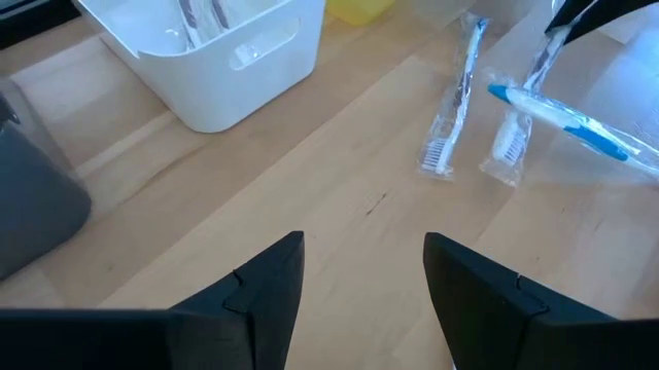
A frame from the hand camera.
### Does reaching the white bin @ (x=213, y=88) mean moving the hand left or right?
Left

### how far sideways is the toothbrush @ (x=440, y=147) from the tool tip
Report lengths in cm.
7.1 centimeters right

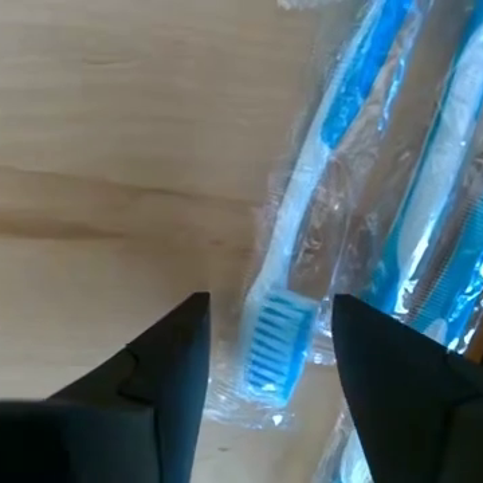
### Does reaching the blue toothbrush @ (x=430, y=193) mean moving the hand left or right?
Right

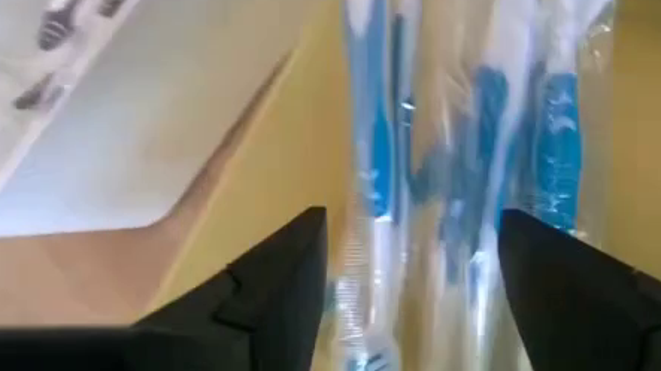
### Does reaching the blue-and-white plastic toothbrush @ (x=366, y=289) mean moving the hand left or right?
Left

